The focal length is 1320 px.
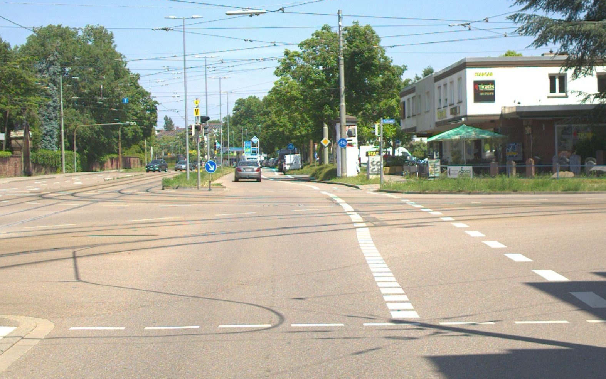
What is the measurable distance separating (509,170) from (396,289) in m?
51.3

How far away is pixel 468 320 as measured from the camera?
40.6 feet

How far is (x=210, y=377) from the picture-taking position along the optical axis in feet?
30.6

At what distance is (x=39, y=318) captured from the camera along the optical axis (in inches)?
501

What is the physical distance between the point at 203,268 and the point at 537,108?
56568 mm

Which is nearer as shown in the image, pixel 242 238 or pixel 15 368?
pixel 15 368

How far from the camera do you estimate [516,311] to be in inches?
510

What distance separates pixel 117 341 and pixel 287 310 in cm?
246

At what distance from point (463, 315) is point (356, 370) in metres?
3.25

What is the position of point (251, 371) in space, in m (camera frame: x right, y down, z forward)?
(-0.37, 1.30, 9.53)

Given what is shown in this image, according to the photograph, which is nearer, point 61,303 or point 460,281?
point 61,303

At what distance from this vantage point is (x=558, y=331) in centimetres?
1151

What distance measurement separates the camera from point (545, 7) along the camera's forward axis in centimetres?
6651

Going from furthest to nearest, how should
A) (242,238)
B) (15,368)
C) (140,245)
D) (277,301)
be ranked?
(242,238)
(140,245)
(277,301)
(15,368)

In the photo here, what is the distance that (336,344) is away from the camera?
10.9 metres

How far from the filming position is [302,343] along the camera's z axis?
11040mm

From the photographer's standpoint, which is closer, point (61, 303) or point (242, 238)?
point (61, 303)

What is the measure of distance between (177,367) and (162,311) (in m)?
3.60

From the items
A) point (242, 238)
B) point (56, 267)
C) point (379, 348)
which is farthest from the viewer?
point (242, 238)

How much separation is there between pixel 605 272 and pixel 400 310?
4837mm

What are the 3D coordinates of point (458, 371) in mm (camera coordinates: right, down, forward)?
(1114, 1300, 9503)

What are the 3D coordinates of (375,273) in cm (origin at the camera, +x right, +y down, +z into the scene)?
(95, 108, 1721)

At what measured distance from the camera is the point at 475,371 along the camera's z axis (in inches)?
377
